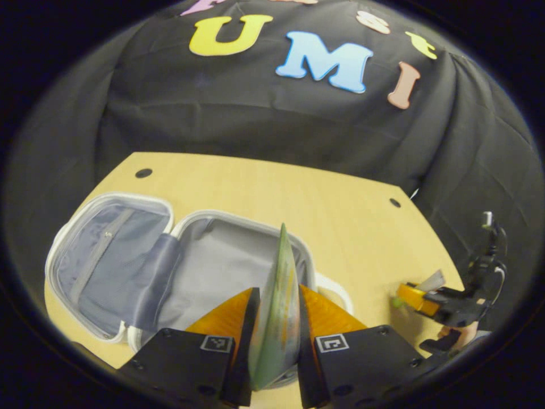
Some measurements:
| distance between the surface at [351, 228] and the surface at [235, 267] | 33 centimeters. |
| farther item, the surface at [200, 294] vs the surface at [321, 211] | The surface at [321, 211]. |
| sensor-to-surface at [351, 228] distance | 46 centimeters. |
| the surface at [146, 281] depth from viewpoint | 19 centimeters. |
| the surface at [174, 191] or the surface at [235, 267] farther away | The surface at [174, 191]. |
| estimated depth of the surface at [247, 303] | 10 centimeters. |
